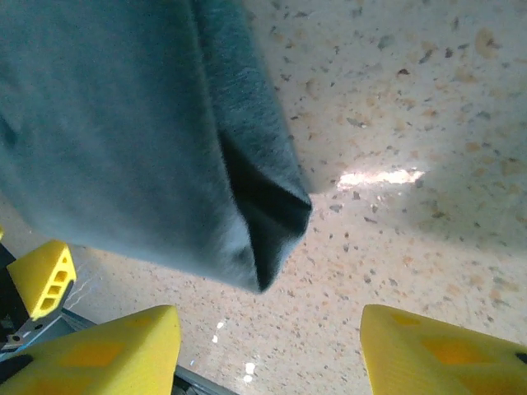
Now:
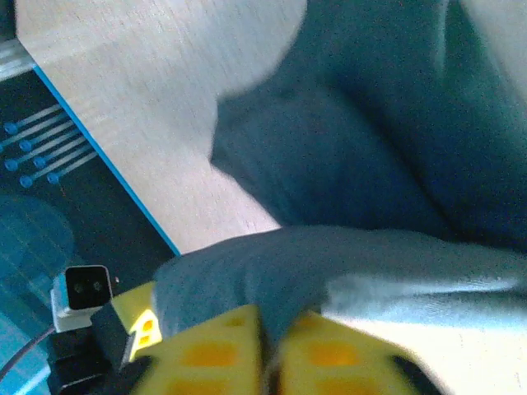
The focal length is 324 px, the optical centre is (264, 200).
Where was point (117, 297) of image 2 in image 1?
out of view
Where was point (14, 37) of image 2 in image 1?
out of view
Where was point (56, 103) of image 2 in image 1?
out of view
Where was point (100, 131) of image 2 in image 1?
out of view
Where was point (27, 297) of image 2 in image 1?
out of view
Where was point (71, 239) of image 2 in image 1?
out of view
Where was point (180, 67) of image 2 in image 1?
out of view
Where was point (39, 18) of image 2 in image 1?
out of view
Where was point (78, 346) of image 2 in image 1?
out of view
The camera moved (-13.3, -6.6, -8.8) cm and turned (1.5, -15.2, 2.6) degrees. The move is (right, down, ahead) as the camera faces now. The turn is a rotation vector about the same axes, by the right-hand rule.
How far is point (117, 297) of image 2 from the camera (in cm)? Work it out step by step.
In image 1: out of view, so can't triangulate
Depth ≈ 24.8 cm
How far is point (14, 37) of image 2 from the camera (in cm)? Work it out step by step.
In image 1: out of view, so can't triangulate
Depth ≈ 55.8 cm
